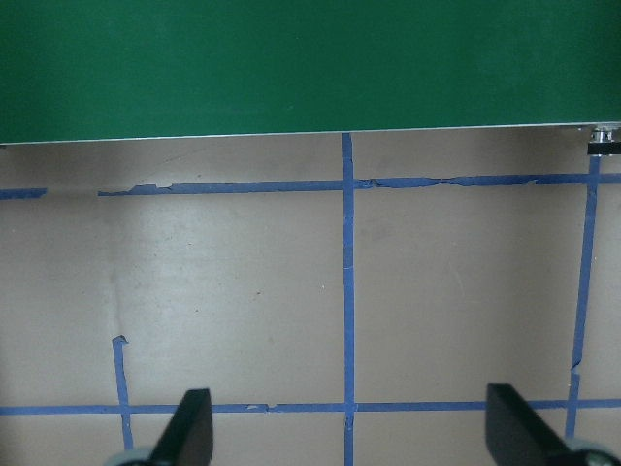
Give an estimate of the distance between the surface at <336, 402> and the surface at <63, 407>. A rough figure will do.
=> approximately 30 centimeters
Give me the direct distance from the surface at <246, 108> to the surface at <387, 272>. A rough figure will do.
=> approximately 22 centimeters
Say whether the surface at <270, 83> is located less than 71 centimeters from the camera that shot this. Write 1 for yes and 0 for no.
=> 1
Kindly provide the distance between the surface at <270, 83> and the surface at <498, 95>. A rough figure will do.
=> approximately 18 centimeters
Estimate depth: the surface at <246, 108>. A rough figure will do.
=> approximately 36 centimeters
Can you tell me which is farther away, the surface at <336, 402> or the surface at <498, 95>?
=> the surface at <336, 402>
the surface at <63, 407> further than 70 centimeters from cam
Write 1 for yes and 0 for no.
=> 0
